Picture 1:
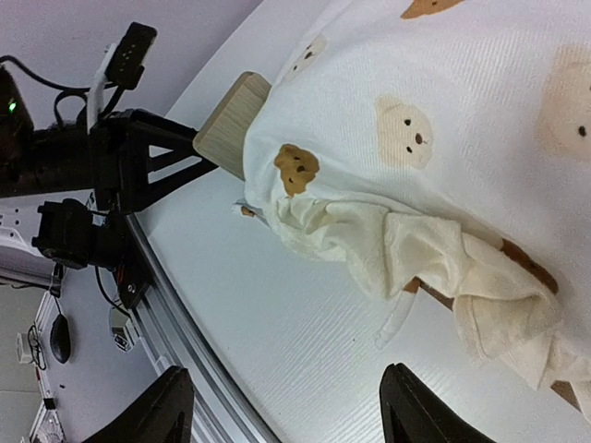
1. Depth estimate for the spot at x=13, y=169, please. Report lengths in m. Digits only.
0.185
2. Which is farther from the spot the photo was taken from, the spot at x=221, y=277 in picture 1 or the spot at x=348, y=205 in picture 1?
spot at x=221, y=277 in picture 1
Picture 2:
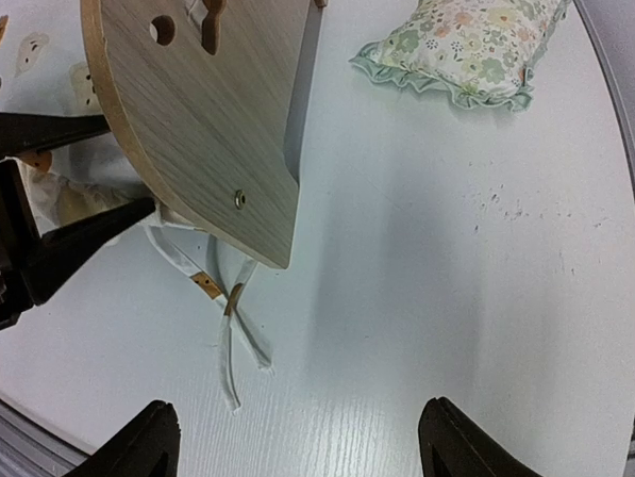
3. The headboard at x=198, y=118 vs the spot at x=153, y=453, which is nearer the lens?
spot at x=153, y=453
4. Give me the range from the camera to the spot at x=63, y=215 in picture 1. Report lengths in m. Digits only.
0.356
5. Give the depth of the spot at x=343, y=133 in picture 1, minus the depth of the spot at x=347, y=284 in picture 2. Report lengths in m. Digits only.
-0.136
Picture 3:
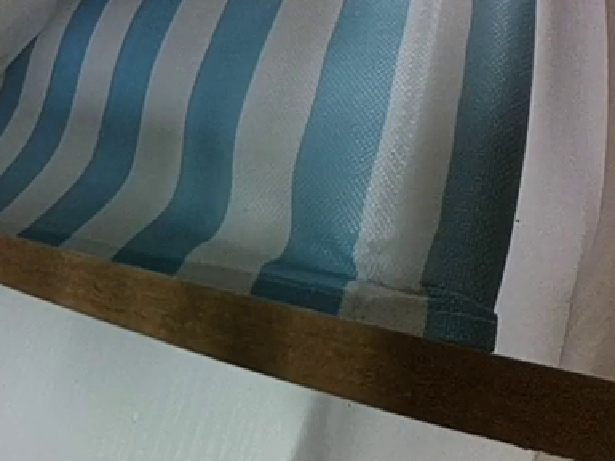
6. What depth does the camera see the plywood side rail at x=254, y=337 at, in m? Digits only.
0.089
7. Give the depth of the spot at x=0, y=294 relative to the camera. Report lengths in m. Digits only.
0.248
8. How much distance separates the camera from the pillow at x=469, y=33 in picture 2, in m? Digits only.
0.260
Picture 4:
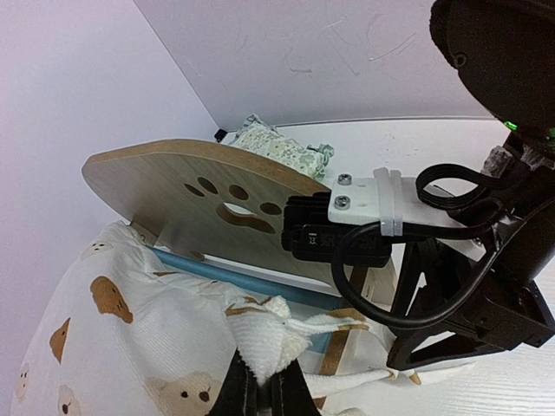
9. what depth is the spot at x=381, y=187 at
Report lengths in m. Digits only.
0.127
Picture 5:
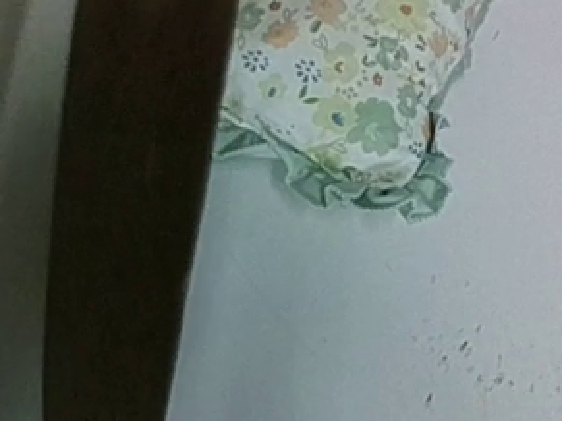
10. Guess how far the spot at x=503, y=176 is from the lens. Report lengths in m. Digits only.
0.363
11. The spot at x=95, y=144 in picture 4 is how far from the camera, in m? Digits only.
0.514
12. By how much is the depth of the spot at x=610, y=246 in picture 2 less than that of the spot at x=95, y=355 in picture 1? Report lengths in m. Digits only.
0.201
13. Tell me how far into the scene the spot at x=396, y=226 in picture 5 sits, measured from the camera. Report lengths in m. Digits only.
0.328
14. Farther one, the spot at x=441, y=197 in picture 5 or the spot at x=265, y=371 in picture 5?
spot at x=441, y=197 in picture 5
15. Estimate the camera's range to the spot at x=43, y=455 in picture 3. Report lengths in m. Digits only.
0.215
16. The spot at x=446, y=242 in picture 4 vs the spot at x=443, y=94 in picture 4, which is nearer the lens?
spot at x=446, y=242 in picture 4
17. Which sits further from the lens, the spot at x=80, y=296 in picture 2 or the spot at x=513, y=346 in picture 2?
spot at x=80, y=296 in picture 2
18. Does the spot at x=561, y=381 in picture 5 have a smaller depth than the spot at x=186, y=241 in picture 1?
Yes.
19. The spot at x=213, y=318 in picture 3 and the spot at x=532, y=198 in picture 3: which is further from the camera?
spot at x=532, y=198 in picture 3
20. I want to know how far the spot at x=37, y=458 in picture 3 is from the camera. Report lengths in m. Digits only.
0.216
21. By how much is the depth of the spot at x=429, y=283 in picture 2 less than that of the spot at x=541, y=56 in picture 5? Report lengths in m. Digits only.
0.139
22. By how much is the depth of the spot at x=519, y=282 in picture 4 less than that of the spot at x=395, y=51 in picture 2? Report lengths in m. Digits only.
0.201
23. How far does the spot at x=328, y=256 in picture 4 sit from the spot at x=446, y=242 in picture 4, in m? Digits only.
0.054
